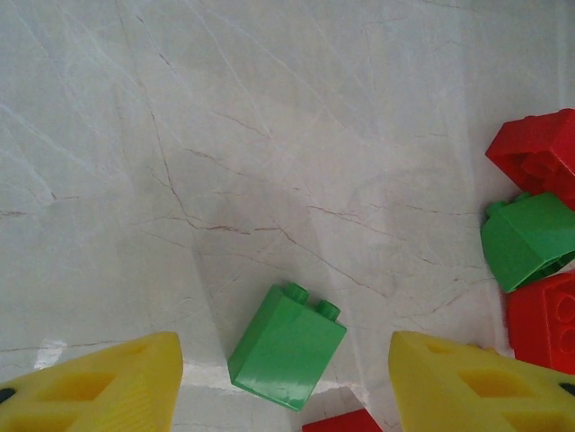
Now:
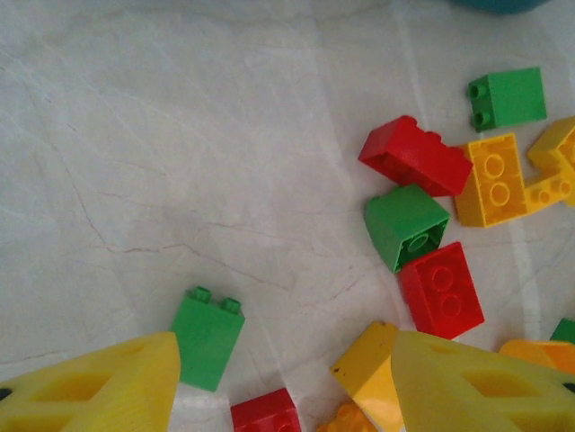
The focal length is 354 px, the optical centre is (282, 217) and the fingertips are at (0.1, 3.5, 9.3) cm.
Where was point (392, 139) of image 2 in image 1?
[557, 136]
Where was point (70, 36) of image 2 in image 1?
out of view
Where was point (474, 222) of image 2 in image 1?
out of view
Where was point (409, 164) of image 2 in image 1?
[569, 170]
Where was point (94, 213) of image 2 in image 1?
[178, 175]
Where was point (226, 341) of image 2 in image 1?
[321, 352]
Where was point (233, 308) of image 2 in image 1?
[331, 313]
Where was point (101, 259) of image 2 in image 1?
[179, 234]
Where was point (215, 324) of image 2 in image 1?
[308, 330]
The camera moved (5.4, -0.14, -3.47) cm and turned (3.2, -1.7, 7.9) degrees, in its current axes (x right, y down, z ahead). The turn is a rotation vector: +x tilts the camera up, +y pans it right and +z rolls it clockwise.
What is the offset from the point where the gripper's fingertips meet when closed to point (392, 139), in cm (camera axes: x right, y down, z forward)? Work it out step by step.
Same point in image 1: (557, 136)
Lens distortion: small
Without the rotation = (557, 136) rotated by (-3.2, 1.7, -7.9) degrees = (557, 117)
Disparity in x = 557 - 392 = 165 px
Pixels from centre = 557 - 282 = 275 px
Depth = (focal length * move right - pixels from centre * move ahead) / disparity = (354 * 5.4 - 275 * (-3.47)) / 165 = (1911.6 - (-954.25)) / 165 = 2865.85 / 165 = 17.4 cm
Right of the camera = (x - centre x) * depth / focal length = (392 - 282) * 17.4 / 354 = 5.4 cm
Down from the camera = (y - centre y) * depth / focal length = (139 - 217) * 17.4 / 354 = -3.8 cm
From the fingertips = (right, down, depth) - fingertips = (5.4, -3.8, 17.4) - (0.1, 3.5, 9.3) = (5.3, -7.3, 8.1) cm
If I closed now, would that point be between the fingertips? no
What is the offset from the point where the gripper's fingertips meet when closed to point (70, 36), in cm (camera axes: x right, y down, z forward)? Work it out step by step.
Same point in image 1: out of view, so can't triangulate
Depth: about 16.5 cm
Right of the camera = (x - centre x) * depth / focal length = (70 - 282) * 16.5 / 354 = -9.9 cm
Down from the camera = (y - centre y) * depth / focal length = (36 - 217) * 16.5 / 354 = -8.4 cm
From the fingertips = (right, down, depth) - fingertips = (-9.9, -8.4, 16.5) - (0.1, 3.5, 9.3) = (-10.0, -11.9, 7.2) cm
If I closed now, would that point be between the fingertips? no
